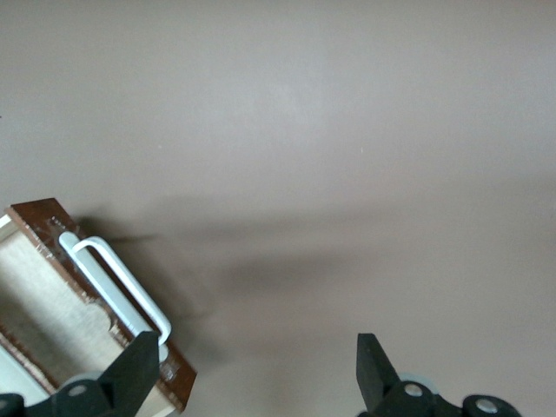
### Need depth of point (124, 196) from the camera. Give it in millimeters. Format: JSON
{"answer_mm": 543}

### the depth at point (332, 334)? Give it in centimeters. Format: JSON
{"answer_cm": 59.5}

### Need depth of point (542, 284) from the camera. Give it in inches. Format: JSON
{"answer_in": 23.2}

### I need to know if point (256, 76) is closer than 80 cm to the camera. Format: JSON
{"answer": true}

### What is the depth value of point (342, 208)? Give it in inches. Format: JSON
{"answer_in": 21.7}

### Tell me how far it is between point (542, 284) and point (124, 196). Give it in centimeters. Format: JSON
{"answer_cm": 73.1}

